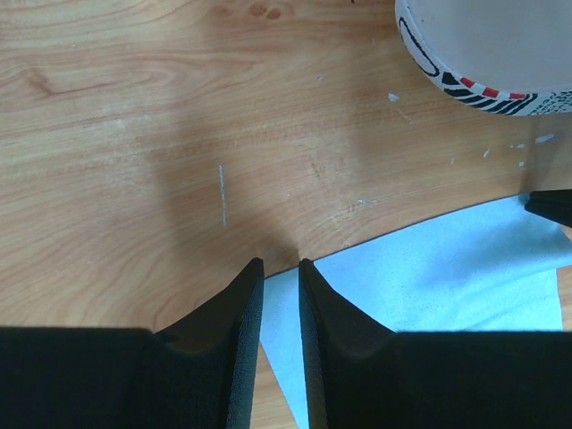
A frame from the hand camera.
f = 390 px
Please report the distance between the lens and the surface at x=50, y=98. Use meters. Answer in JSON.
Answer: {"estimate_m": 0.119}
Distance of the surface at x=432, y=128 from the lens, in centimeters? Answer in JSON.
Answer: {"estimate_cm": 14.7}
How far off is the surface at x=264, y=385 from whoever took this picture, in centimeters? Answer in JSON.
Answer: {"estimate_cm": 17.2}
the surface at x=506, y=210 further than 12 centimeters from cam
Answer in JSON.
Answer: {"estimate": true}
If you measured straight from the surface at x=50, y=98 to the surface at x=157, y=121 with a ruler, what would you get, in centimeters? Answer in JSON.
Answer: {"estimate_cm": 3.3}
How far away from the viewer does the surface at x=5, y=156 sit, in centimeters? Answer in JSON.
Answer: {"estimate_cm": 12.1}
